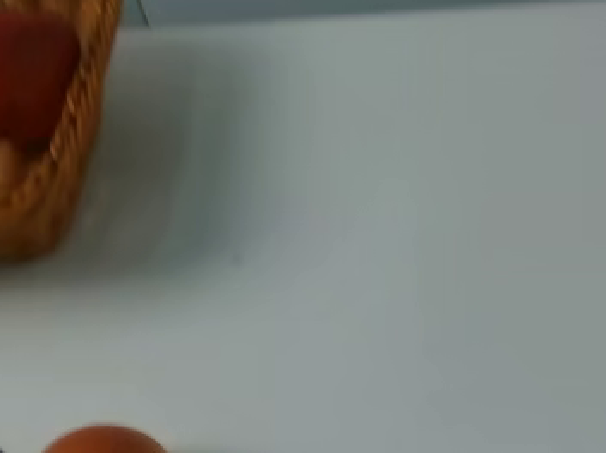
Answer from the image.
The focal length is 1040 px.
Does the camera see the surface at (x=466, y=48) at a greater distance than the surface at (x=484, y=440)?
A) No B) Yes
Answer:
B) Yes
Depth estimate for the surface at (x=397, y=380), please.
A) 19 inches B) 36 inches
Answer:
A) 19 inches
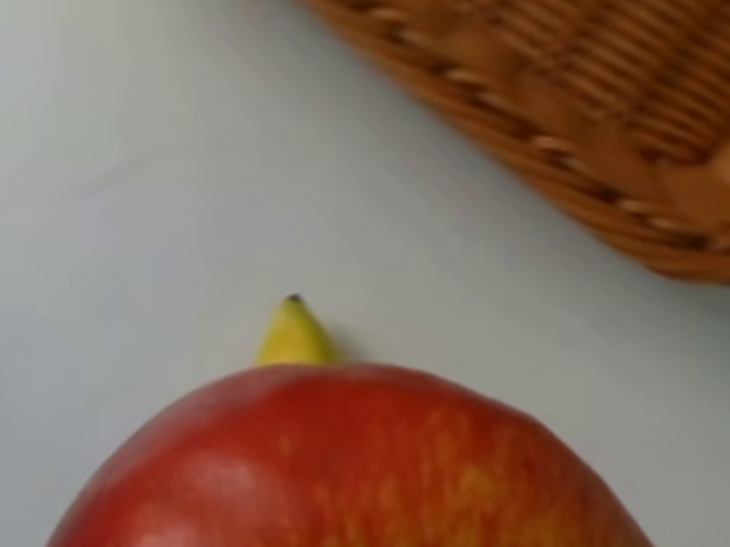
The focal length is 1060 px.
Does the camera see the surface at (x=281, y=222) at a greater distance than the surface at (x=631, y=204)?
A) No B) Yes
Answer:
B) Yes
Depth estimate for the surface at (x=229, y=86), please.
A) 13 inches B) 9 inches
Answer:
A) 13 inches
